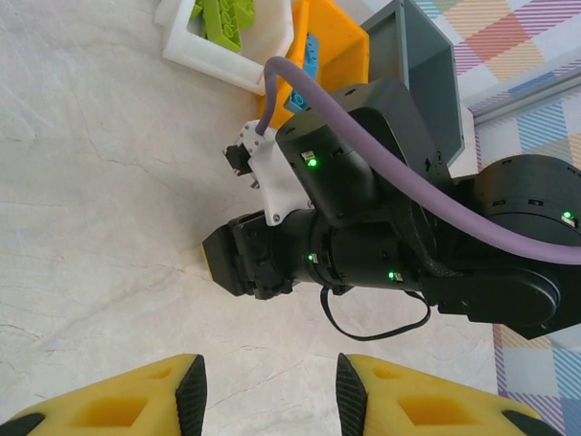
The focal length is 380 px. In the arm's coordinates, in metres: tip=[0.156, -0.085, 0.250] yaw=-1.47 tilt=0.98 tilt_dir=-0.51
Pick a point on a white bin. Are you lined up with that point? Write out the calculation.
White bin: at (268, 38)
Going straight down, the gripper lands at: (54, 353)
Gap right in the picture ~ 0.150 m
Gap up in the picture ~ 0.325 m
Picture right, in the arm's axes = (cos(yaw), sin(yaw)) = (cos(-1.47), sin(-1.47)) = (0.101, -0.995)
Picture up, in the arm's axes = (-sin(yaw), cos(yaw)) = (0.995, 0.101)
Move = gap right * picture right + gap up * picture up = 0.150 * (0.101, -0.995) + 0.325 * (0.995, 0.101) = (0.339, -0.116) m
Target = tip + move = (0.156, -0.085) + (0.339, -0.116) = (0.495, -0.201) m
Distance to move = sqrt(0.339**2 + (-0.116)**2) = 0.358 m
Lined up (within 0.02 m)? 0.358 >= 0.02, so no
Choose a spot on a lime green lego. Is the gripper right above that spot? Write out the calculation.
Lime green lego: at (213, 16)
Going straight down, the gripper lands at: (54, 353)
Gap right in the picture ~ 0.091 m
Gap up in the picture ~ 0.329 m
Picture right, in the arm's axes = (cos(yaw), sin(yaw)) = (cos(-1.47), sin(-1.47)) = (0.101, -0.995)
Picture up, in the arm's axes = (-sin(yaw), cos(yaw)) = (0.995, 0.101)
Move = gap right * picture right + gap up * picture up = 0.091 * (0.101, -0.995) + 0.329 * (0.995, 0.101) = (0.337, -0.057) m
Target = tip + move = (0.156, -0.085) + (0.337, -0.057) = (0.493, -0.142) m
Distance to move = sqrt(0.337**2 + (-0.057)**2) = 0.342 m
Lined up (within 0.02 m)? 0.342 >= 0.02, so no
